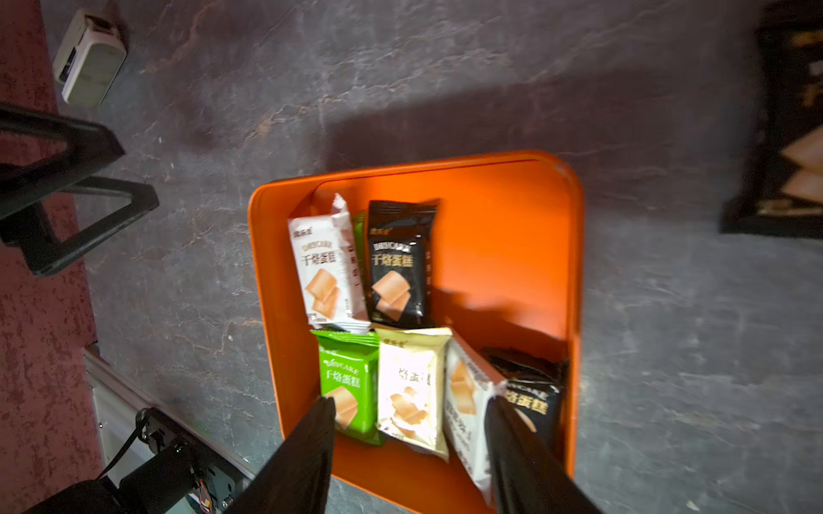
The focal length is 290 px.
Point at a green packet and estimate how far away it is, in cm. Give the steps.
Pixel: (349, 352)
Endpoints: (344, 332), (349, 436)
Apparent span = √((349 - 344)² + (436 - 332)²) = 104 px
Physical span ≈ 7.5 cm
Distance from the camera = focal length × physical span / apparent span = 290 × 7.5 / 104 = 20.9 cm
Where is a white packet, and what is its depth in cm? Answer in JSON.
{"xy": [321, 236], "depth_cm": 19.9}
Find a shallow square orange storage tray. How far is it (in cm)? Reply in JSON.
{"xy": [507, 236], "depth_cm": 17.6}
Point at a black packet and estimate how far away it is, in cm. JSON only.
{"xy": [398, 234], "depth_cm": 19.1}
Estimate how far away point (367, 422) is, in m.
0.212
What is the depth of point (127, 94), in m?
0.327
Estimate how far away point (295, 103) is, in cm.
22.9
